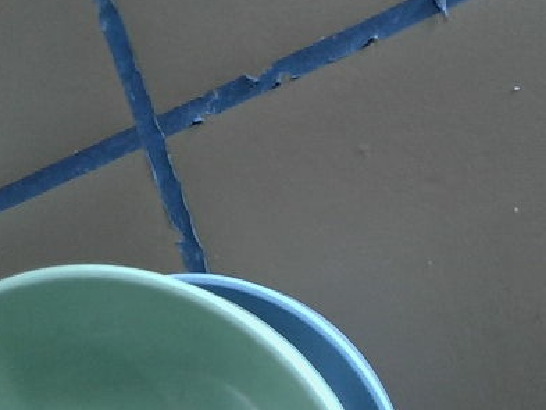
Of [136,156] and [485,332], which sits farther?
[136,156]

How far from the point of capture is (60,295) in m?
0.181

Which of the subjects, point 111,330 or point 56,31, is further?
point 56,31

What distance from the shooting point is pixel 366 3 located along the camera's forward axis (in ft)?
0.798

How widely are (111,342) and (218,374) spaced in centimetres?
3.2

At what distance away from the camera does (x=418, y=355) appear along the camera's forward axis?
0.235 meters

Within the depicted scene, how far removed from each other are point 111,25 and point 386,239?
14.7 cm

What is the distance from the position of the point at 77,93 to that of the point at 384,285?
6.04 inches

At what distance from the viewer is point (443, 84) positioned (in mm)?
234

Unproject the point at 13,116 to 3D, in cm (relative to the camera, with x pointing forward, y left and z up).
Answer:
(29.2, 11.4, 3.9)

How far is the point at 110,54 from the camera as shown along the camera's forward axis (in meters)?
0.277

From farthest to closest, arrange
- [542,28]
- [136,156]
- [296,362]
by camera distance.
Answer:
[136,156] > [542,28] > [296,362]

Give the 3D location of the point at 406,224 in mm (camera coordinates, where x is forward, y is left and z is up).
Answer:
(238, -50, -7)

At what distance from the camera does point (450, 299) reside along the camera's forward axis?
0.762 ft

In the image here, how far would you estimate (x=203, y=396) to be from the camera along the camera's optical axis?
18.9 centimetres

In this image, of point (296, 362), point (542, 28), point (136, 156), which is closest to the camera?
point (296, 362)

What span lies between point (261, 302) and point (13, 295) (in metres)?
0.083

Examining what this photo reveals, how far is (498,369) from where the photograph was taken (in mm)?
226

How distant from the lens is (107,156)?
0.277m

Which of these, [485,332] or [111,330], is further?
[485,332]

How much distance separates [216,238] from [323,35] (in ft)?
0.298

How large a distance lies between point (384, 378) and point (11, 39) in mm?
216

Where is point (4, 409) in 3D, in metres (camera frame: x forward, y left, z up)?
(0.193, 0.077, -0.059)
